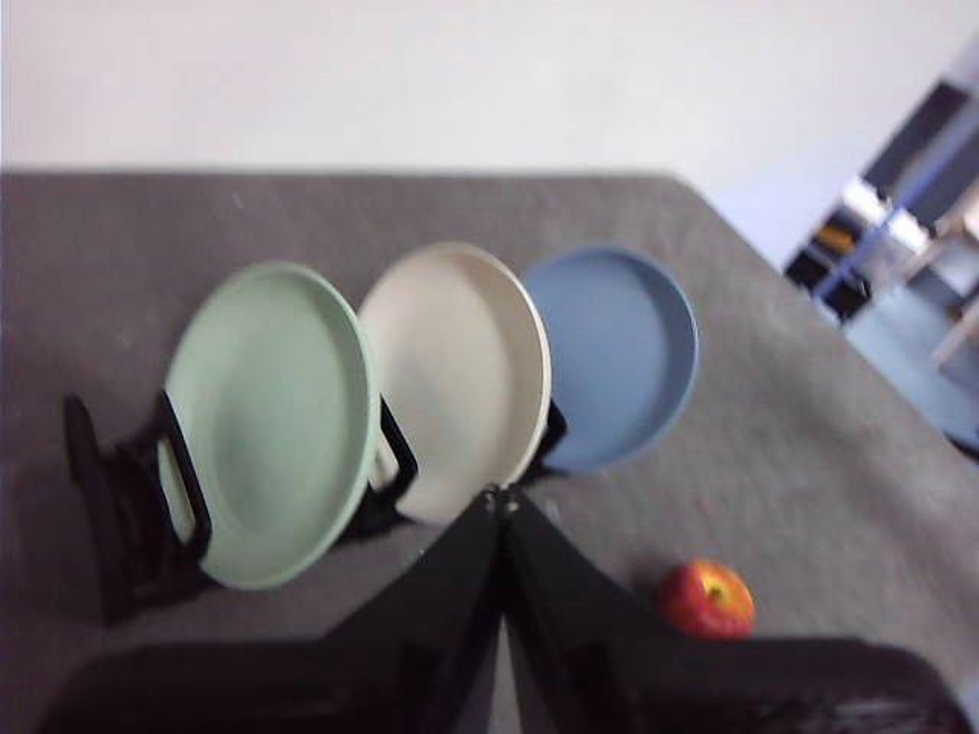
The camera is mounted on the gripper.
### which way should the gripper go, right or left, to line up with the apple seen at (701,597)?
right

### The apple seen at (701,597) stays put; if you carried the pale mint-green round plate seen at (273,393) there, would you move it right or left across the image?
right

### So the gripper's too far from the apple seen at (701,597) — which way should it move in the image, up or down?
down

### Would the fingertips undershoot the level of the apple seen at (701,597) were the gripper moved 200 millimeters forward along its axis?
yes

